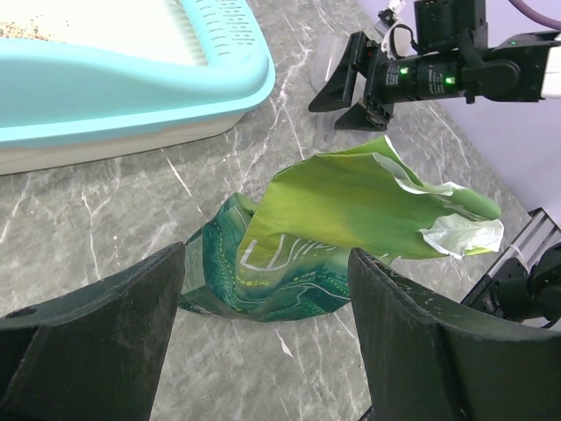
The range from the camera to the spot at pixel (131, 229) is 387 millimetres.
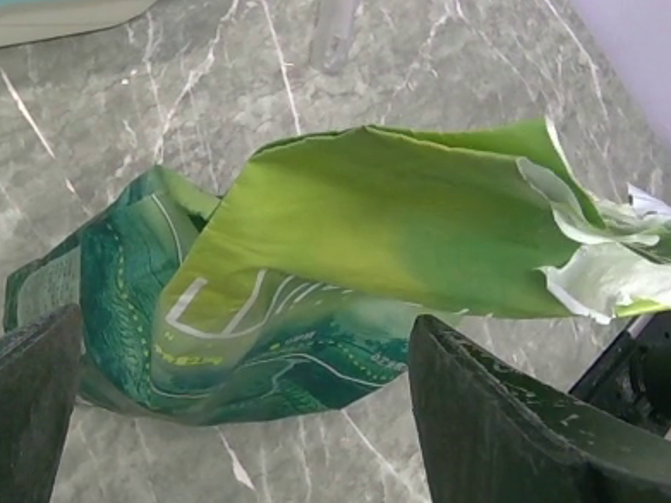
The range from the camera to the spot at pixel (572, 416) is 93 millimetres.
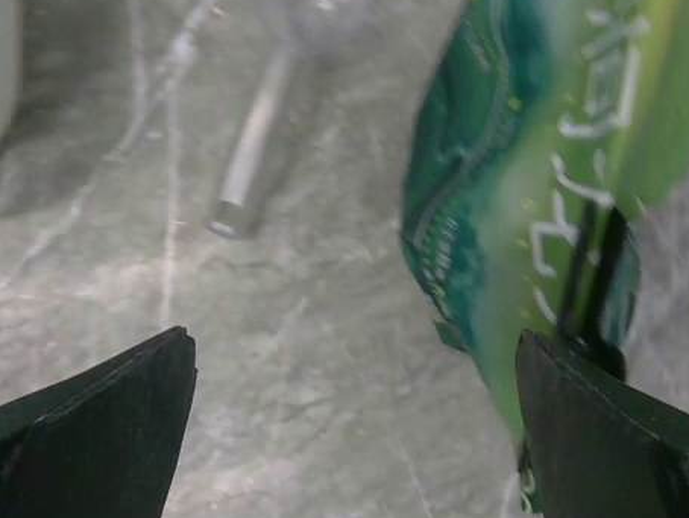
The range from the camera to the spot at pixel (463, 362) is 363 millimetres.
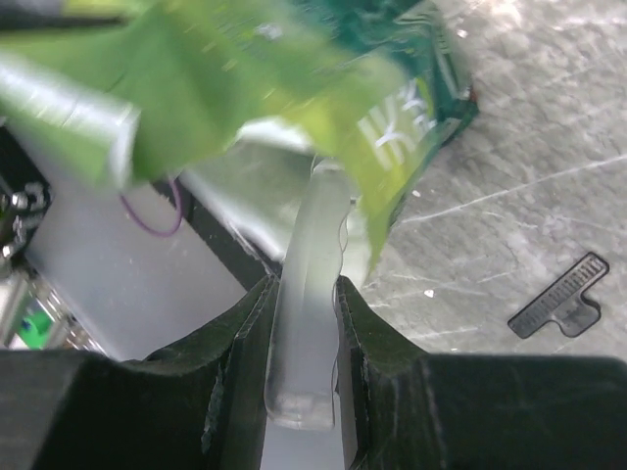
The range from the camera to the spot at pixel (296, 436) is 553 millimetres.
